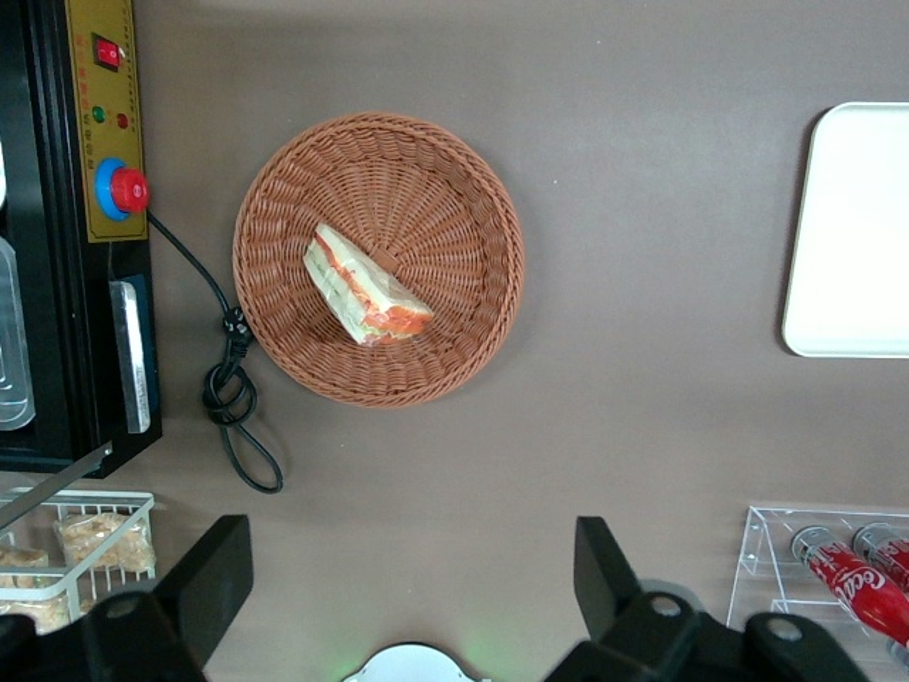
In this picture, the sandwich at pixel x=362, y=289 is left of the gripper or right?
Left

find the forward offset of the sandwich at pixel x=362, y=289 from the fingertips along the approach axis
0.357 metres

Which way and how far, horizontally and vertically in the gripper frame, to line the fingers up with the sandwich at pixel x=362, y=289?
Left by 0.074 metres, up by 0.049 metres

